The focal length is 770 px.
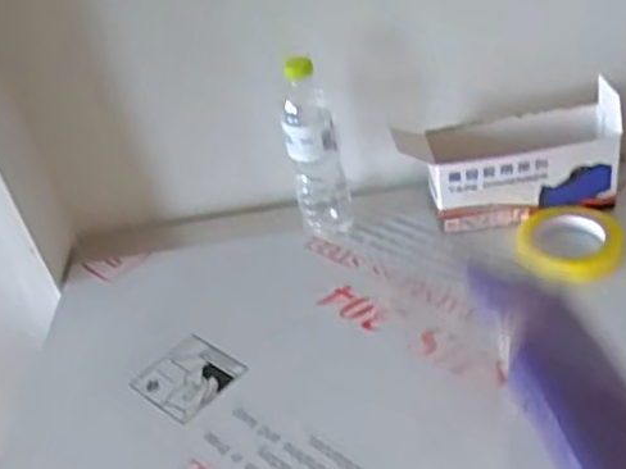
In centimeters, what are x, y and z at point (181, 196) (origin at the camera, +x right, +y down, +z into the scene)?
(-19.0, -5.5, 111.3)

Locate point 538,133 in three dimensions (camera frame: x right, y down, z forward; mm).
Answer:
(258, -115, 876)

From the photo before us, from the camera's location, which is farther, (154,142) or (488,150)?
(154,142)

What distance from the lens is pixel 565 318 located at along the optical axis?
31.6 cm

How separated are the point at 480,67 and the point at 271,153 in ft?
1.49

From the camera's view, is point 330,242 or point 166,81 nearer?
point 330,242

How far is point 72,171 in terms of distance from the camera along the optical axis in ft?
3.40

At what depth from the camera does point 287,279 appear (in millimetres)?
898

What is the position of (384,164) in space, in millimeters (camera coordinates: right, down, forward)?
(96, -94, 1031)

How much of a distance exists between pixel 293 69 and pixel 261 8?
0.31 metres

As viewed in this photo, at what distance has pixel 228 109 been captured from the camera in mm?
1127

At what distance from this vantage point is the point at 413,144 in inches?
35.10

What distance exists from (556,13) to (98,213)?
84.5 centimetres

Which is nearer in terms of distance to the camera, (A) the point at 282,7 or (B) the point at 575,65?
(A) the point at 282,7

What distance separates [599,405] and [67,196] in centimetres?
87.0

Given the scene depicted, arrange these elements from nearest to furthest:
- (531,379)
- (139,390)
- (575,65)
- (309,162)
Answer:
(531,379) → (139,390) → (309,162) → (575,65)

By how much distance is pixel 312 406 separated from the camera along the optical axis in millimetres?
744

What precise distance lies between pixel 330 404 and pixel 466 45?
82.5cm

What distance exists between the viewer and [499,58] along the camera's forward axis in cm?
135.8

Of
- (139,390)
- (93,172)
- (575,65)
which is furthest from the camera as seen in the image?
(575,65)

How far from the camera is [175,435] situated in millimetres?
735

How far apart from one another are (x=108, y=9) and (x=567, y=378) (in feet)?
2.89

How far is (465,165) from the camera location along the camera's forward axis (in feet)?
2.85
